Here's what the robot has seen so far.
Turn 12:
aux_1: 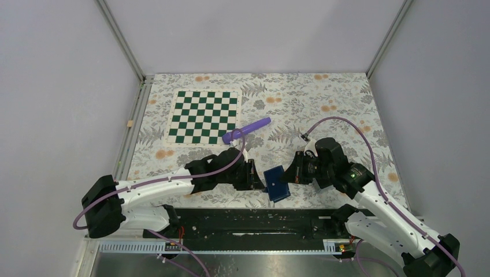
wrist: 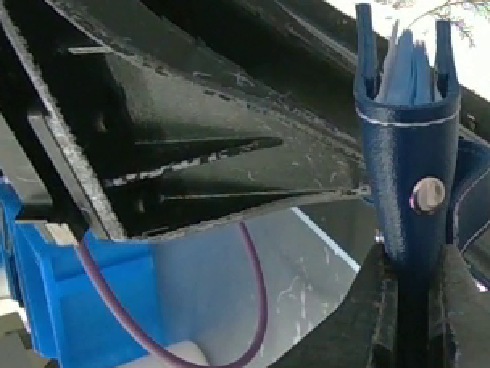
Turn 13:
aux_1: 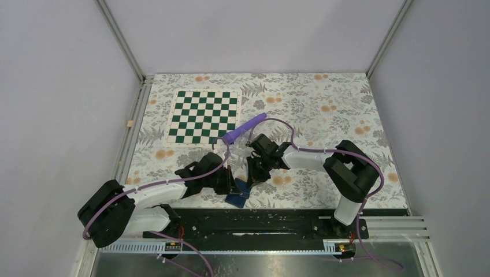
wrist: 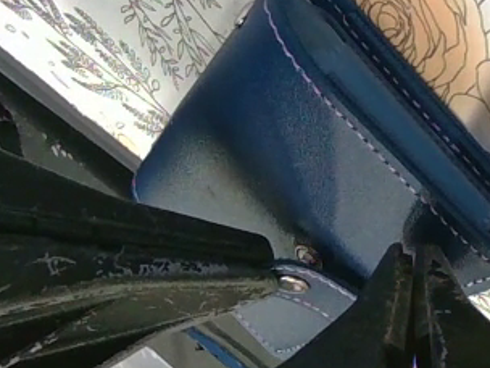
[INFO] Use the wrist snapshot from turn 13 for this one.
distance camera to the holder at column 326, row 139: 0.146 m.
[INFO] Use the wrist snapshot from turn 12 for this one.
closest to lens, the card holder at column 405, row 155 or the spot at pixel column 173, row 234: The card holder at column 405, row 155.
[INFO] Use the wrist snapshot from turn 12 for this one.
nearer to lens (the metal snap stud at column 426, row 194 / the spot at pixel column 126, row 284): The metal snap stud at column 426, row 194.
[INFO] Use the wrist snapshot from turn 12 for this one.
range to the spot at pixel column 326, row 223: 0.483 m.
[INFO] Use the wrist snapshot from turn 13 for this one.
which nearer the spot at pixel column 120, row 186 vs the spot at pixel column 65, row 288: The spot at pixel column 65, row 288.
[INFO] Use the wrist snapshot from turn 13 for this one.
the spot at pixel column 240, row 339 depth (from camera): 0.294 m.
